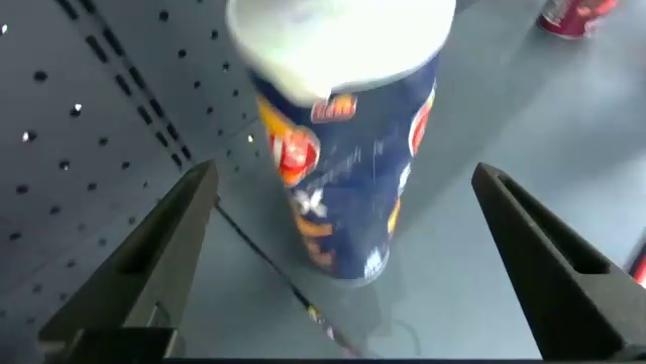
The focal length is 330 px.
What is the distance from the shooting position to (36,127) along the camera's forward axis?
0.616ft

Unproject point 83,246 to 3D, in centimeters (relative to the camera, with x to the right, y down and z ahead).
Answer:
(-17.6, 4.2, 24.7)

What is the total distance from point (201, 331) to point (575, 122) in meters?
0.392

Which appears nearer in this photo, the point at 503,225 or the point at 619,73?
the point at 503,225

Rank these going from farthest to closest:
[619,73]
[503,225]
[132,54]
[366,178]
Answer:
[619,73], [132,54], [366,178], [503,225]

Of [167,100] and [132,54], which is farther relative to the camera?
[167,100]

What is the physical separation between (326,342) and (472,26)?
0.429 meters

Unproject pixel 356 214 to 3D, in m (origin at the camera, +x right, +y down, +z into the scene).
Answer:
(0.017, 0.013, 0.165)

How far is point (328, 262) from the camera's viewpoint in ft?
0.740

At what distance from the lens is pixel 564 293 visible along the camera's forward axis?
0.265ft

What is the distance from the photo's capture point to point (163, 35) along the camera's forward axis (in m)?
0.208

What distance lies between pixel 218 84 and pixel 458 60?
11.60 inches

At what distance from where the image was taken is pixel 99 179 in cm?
23.1

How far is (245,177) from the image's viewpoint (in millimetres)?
319

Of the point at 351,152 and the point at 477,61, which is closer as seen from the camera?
the point at 351,152

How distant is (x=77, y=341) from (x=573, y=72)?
48.0 centimetres

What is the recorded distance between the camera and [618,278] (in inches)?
3.08

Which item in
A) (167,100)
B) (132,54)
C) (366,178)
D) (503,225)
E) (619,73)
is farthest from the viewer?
(619,73)

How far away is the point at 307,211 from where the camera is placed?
16.8 cm

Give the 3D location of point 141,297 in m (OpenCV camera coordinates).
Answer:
(-0.038, 0.023, 0.071)

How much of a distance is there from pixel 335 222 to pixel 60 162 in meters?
0.176

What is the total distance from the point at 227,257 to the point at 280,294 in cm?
5.6

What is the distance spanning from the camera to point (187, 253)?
0.096 m
